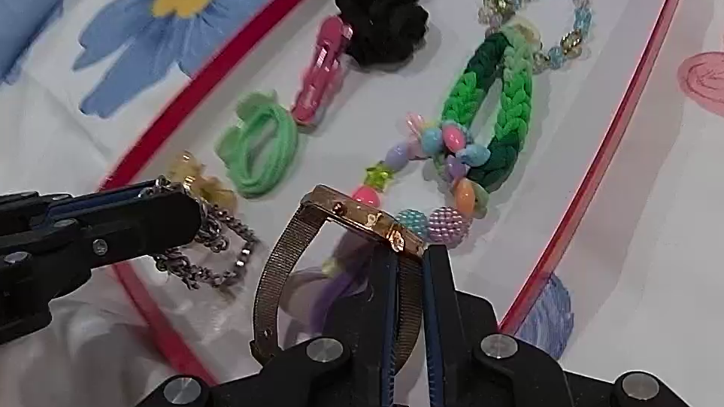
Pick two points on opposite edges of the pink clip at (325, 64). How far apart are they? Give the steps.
True span ≈ 5.8 cm
Endpoints: (304, 126), (342, 20)
Span in pixels = √((342 - 304)² + (126 - 20)²) = 113 px
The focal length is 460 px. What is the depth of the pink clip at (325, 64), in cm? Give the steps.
Distance from the camera = focal length × true span / span in pixels = 460 × 5.8 / 113 = 23.6 cm
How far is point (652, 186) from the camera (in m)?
0.157
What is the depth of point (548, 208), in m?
0.165
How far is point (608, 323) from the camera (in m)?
0.134
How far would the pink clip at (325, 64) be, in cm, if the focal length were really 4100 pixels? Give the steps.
Distance from the camera = focal length × true span / span in pixels = 4100 × 5.8 / 113 = 210.4 cm
